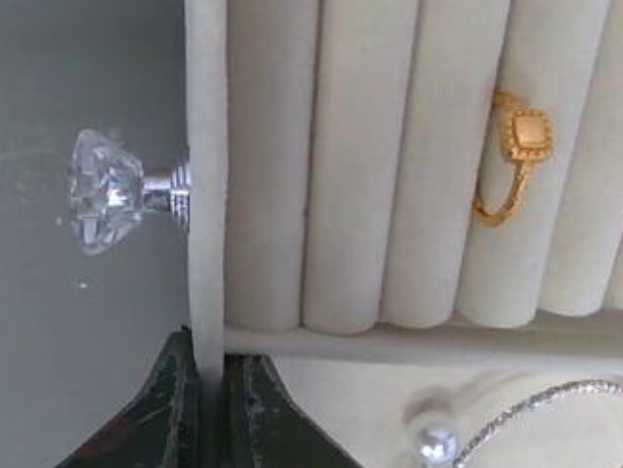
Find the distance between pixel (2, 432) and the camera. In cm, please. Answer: approximately 22.1 centimetres
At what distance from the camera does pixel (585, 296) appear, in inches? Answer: approximately 7.0 inches
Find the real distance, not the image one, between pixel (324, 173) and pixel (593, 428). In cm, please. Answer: approximately 11.6 centimetres
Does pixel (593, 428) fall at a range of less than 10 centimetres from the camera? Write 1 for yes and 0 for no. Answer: 0
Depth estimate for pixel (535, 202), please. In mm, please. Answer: approximately 165 millimetres
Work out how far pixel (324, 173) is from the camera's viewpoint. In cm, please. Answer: approximately 15.6 centimetres
